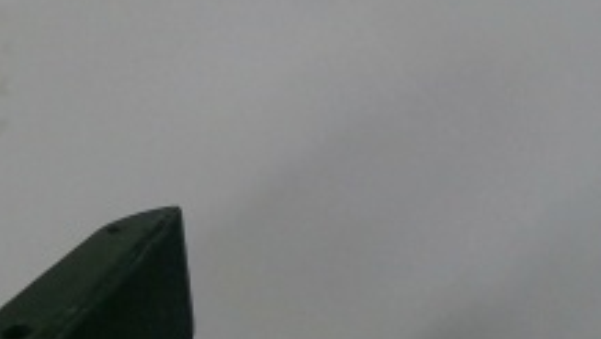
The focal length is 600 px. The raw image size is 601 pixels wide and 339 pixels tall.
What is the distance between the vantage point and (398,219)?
16.9 cm

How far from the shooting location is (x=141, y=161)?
0.211m

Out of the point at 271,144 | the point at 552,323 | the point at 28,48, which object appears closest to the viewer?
the point at 552,323

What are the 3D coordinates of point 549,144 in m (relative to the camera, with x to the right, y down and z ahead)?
(0.073, -0.007, 0.166)

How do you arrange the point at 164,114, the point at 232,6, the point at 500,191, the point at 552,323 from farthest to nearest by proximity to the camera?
the point at 232,6, the point at 164,114, the point at 500,191, the point at 552,323

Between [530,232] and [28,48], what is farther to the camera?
[28,48]

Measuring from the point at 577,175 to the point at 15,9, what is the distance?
0.808 ft

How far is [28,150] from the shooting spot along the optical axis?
230 mm

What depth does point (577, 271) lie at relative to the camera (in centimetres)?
14.4

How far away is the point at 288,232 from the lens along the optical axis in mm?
177

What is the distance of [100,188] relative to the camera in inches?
8.22

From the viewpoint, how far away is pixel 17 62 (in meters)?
0.261

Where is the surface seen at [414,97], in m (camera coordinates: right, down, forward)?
(0.037, -0.023, 0.191)

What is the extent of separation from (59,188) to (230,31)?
8.3cm

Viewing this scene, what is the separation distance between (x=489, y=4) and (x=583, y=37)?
0.115 ft

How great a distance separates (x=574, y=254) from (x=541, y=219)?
0.044 feet

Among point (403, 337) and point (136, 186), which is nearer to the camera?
point (403, 337)

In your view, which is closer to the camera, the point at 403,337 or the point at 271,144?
the point at 403,337

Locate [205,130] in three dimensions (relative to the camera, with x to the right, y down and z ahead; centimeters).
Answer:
(-3.1, -1.3, 21.0)

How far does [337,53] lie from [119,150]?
82mm

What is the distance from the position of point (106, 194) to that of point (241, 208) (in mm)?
50

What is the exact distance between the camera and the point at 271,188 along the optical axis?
0.616ft

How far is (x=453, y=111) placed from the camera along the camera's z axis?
0.183 meters
